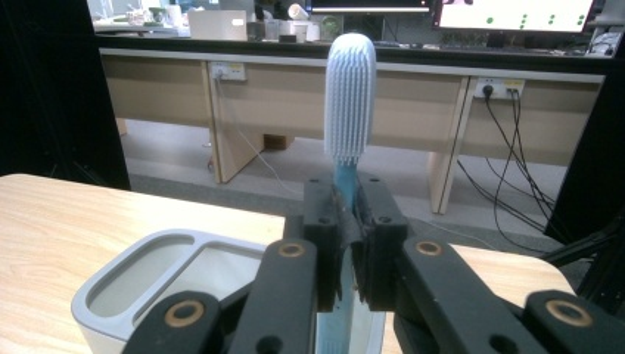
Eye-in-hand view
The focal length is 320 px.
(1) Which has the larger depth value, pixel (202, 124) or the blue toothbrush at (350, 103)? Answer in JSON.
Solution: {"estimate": "pixel (202, 124)"}
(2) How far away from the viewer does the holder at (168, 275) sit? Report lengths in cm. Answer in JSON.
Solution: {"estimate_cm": 17.1}
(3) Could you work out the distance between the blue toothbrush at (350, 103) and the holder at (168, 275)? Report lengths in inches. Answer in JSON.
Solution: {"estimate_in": 5.6}
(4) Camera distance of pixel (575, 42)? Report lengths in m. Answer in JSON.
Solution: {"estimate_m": 1.383}
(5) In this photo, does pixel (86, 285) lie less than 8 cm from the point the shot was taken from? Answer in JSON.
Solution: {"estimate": false}
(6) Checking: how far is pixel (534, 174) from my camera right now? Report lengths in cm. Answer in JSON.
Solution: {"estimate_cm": 179.3}
